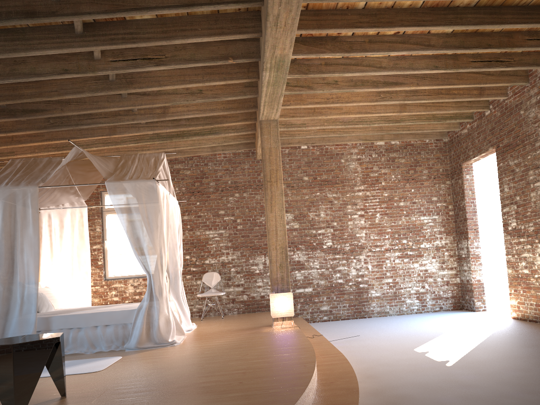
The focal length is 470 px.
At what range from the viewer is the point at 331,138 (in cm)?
991

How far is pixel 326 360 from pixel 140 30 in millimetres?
3982

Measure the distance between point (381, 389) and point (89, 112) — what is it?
536 centimetres

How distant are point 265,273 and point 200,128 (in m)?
3.13

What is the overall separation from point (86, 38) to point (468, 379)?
5.08m

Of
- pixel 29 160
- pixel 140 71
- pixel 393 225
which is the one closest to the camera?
pixel 140 71

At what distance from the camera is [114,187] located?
6070mm

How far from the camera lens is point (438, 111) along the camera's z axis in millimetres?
8249

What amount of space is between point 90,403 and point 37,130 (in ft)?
17.1

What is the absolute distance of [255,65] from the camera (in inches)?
250

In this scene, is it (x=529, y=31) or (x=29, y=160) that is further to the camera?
(x=29, y=160)

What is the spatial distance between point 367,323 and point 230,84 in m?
4.94

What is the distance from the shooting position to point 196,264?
31.0 ft

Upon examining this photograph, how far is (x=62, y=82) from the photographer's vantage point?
20.3 feet

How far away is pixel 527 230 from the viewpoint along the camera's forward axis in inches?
285

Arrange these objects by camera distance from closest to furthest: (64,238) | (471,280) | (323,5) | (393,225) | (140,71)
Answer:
(323,5) < (140,71) < (64,238) < (471,280) < (393,225)

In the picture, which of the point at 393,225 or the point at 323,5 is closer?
the point at 323,5

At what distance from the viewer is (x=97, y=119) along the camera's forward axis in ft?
24.1

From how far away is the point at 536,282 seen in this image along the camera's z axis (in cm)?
703

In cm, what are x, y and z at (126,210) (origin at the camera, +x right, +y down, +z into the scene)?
(-183, 11, 608)

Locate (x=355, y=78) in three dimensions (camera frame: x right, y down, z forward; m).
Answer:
(1.26, -1.82, 7.02)

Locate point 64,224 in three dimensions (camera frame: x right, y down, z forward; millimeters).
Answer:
(-3352, 364, 7803)

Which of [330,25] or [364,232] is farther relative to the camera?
[364,232]
